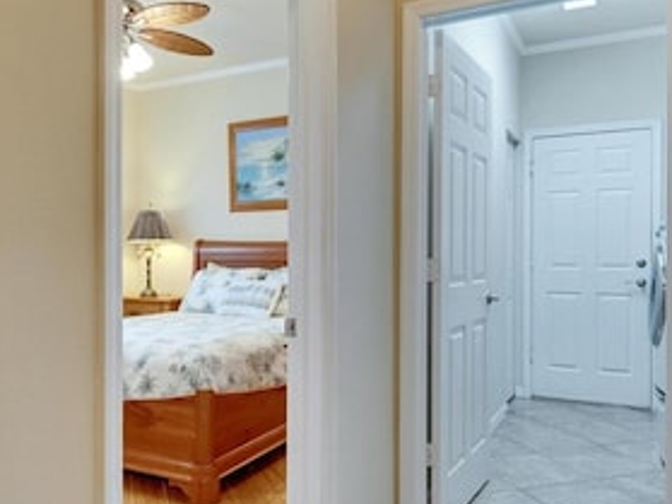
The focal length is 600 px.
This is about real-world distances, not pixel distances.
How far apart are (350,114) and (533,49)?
3.40 metres

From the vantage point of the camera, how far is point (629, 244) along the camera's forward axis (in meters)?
4.57

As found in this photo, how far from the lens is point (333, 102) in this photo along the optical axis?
5.96 ft

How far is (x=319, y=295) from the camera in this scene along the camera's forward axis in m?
1.80

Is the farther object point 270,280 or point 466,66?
point 270,280

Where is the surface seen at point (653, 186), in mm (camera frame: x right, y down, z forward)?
(2224, -471, 4484)

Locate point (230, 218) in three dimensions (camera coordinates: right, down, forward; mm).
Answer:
(-986, -310, 5309)

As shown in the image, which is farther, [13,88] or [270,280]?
[270,280]

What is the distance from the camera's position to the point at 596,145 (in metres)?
4.68

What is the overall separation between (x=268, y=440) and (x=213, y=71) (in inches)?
134

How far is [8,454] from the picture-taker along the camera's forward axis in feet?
2.91

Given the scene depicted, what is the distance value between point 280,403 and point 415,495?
1.15 metres

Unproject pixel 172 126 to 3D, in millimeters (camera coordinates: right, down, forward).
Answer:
(-1583, -1191, 5522)

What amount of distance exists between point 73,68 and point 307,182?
0.89 meters

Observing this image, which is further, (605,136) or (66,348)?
(605,136)

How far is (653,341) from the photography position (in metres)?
3.93

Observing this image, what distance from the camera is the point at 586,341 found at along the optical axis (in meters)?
4.72

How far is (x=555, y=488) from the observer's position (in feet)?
10.1

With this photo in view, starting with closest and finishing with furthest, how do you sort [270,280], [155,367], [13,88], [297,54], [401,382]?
[13,88]
[297,54]
[401,382]
[155,367]
[270,280]

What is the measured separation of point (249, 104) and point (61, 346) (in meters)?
4.54

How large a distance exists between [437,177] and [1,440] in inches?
75.7

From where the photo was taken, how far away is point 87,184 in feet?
3.31

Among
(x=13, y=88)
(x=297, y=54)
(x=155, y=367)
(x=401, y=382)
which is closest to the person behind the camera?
(x=13, y=88)
